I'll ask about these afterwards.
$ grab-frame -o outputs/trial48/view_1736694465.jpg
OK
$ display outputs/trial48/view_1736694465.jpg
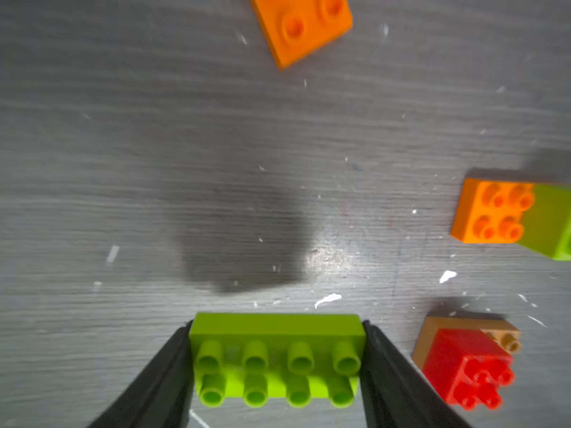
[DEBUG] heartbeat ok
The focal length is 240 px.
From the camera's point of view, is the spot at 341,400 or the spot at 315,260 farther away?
the spot at 315,260
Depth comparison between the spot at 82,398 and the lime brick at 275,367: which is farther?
the spot at 82,398
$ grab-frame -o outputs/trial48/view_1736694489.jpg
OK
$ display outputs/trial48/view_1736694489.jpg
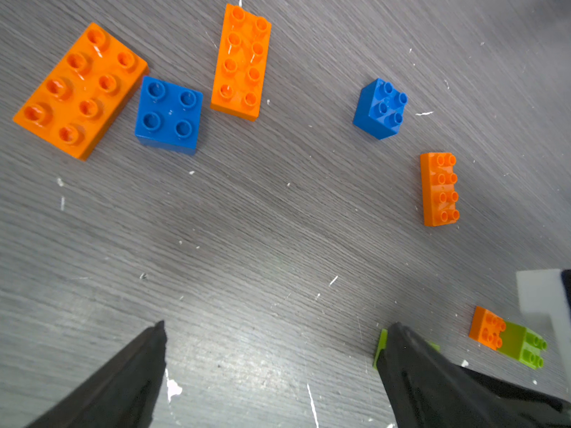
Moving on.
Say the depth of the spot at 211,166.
6.1 in
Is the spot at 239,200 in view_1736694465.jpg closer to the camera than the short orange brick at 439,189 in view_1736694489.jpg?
yep
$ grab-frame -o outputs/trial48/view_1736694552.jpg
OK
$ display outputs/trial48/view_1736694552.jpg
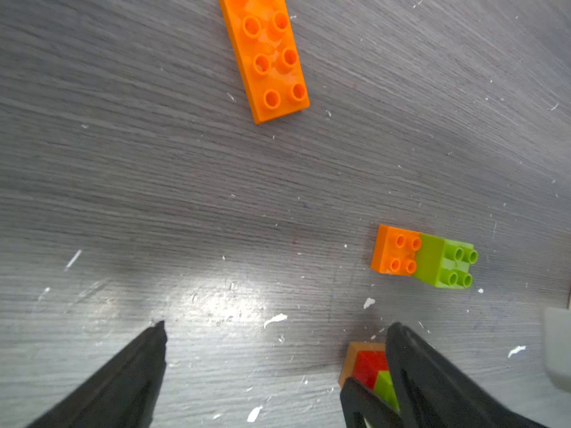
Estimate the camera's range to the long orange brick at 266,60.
4.6 in
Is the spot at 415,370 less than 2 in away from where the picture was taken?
nope
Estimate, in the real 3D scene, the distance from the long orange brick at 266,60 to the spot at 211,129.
1.7 in
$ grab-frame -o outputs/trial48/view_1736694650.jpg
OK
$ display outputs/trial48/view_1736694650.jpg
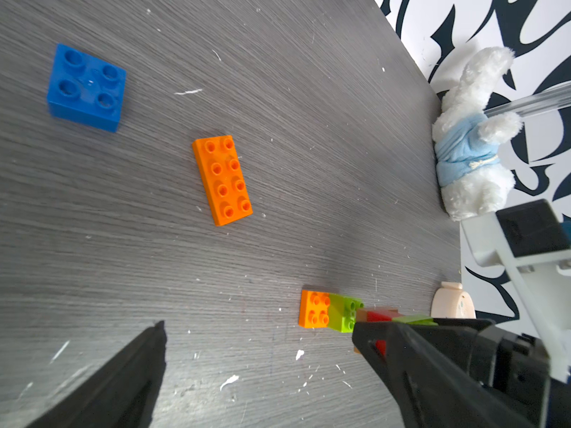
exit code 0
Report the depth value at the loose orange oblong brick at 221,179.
7.2 in
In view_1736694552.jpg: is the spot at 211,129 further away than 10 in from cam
nope
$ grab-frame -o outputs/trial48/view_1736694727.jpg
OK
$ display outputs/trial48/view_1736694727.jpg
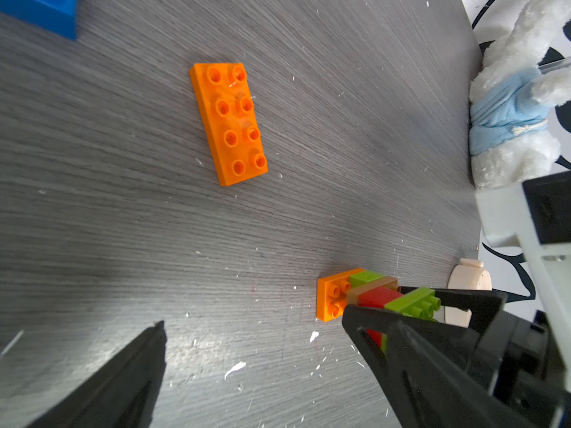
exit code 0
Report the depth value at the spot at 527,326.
5.3 in
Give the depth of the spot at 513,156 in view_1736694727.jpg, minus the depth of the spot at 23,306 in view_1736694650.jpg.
12.0 in
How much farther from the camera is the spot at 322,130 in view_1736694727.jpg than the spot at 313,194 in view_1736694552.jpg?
2.0 in
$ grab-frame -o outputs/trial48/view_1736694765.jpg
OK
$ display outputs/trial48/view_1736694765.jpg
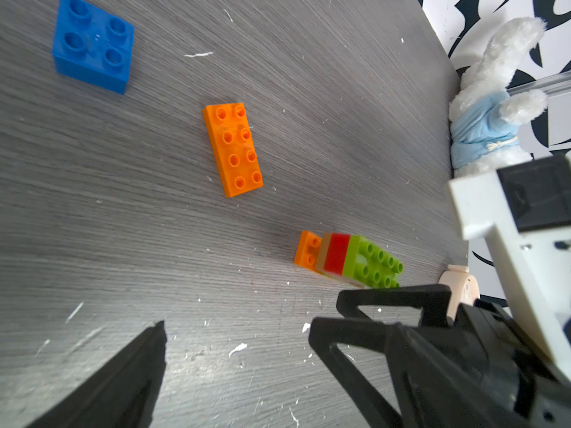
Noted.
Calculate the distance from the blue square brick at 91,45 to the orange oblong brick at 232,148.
3.7 in
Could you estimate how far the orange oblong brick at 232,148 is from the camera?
7.0 in
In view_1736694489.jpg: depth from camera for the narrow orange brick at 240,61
6.0 in
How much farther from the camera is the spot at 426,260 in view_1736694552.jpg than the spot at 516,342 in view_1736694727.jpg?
2.3 in
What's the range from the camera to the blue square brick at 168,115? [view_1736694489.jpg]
5.0 in
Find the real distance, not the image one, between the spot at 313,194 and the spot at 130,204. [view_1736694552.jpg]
4.0 in
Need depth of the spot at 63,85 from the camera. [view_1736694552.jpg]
3.7 in
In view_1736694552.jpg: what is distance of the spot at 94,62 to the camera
3.9 in
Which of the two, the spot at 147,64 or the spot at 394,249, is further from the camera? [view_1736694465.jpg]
the spot at 394,249
